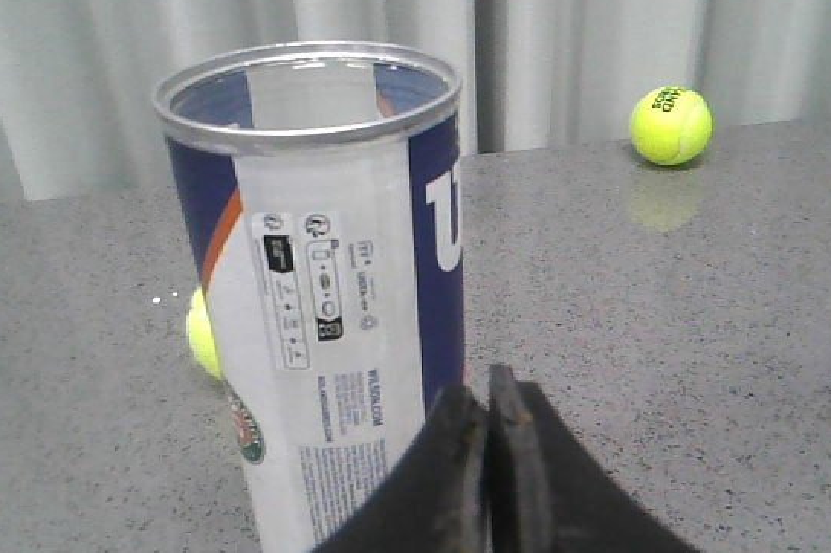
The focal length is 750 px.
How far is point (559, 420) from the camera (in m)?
0.101
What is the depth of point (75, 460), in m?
0.365
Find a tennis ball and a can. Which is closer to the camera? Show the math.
Tennis ball: pixel (672, 116), depth ≈ 61.3 cm
Can: pixel (312, 150), depth ≈ 16.3 cm
Compare the depths: 16.3 < 61.3
Answer: can
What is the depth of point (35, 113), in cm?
57.9
